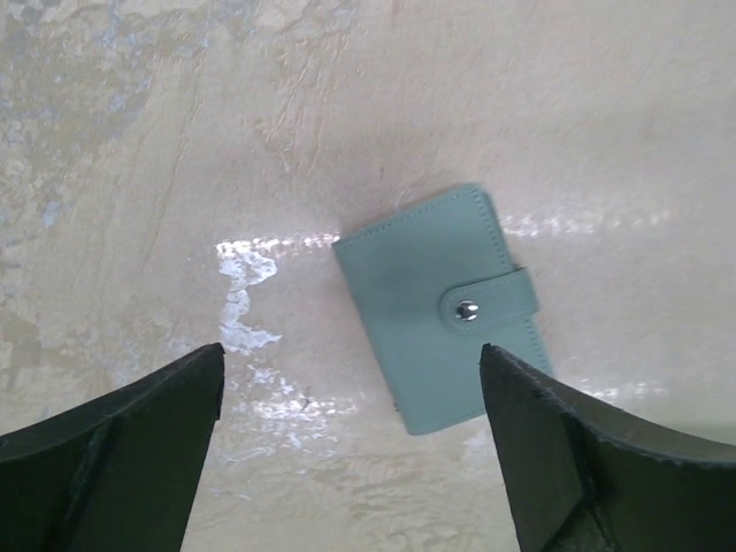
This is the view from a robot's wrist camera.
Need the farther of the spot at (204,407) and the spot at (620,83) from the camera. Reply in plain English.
The spot at (620,83) is further away.
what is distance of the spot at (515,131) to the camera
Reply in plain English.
That's 21.1 centimetres.
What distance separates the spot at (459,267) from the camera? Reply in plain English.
The spot at (459,267) sits about 20.7 centimetres away.
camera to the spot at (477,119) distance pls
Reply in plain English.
It's roughly 21.2 centimetres from the lens.
